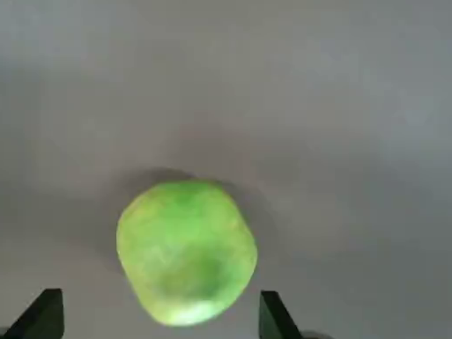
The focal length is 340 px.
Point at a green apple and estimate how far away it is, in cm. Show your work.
Location: (186, 246)
Endpoints: (152, 187), (219, 313)
Apparent size = sqrt((219 - 152)^2 + (313 - 187)^2) = 143 px
True size: about 7.9 cm
Distance from the camera = focal length * true size / apparent size = 340 * 7.9 / 143 = 18.8 cm
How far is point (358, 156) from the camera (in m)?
0.219
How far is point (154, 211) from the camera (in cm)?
18.5
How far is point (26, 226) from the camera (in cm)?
24.0
